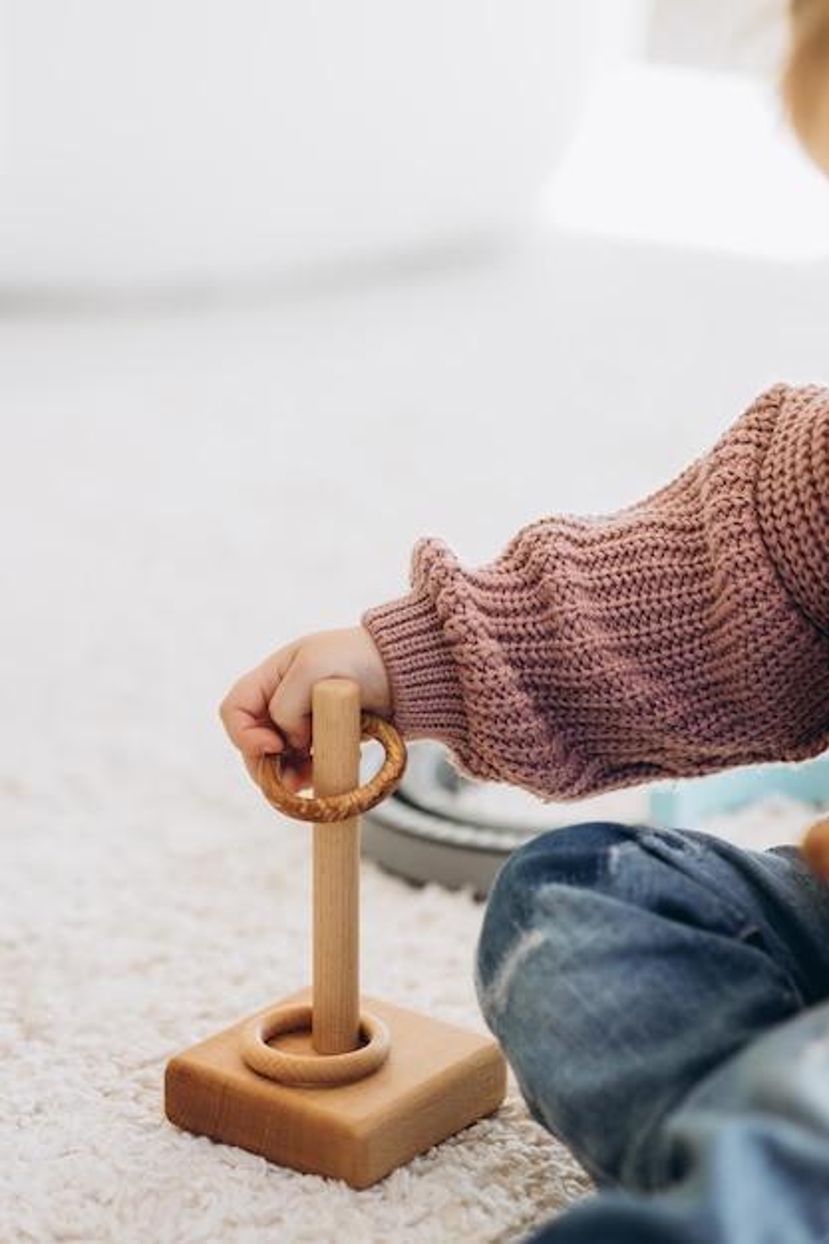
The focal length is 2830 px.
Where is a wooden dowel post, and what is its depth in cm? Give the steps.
Pixel: (336, 873)
Edge pixels: (336, 678), (336, 1052)
Apparent size = 1052 − 678 = 374 px
Physical size ≈ 15.4 cm
Depth = focal length × physical size / apparent size = 2830 × 15.4 / 374 = 116.5 cm
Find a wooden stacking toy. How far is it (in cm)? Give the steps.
Pixel: (329, 1032)
Edge pixels: (332, 1175), (344, 678)
Apparent size = √((344 − 332)² + (1175 − 678)²) = 497 px
Physical size ≈ 20.4 cm
Depth = focal length × physical size / apparent size = 2830 × 20.4 / 497 = 116.2 cm
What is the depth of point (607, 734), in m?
1.16
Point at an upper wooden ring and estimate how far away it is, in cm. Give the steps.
Pixel: (350, 797)
Edge pixels: (273, 805), (404, 756)
Apparent size = √((404 − 273)² + (805 − 756)²) = 140 px
Physical size ≈ 5.7 cm
Depth = focal length × physical size / apparent size = 2830 × 5.7 / 140 = 115.2 cm
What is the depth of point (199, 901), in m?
1.41
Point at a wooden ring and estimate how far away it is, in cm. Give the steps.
Pixel: (311, 1062)
Edge pixels: (241, 1044), (388, 1054)
Apparent size = √((388 − 241)² + (1054 − 1044)²) = 147 px
Physical size ≈ 6.0 cm
Depth = focal length × physical size / apparent size = 2830 × 6.0 / 147 = 115.5 cm
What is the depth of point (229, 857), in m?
1.46
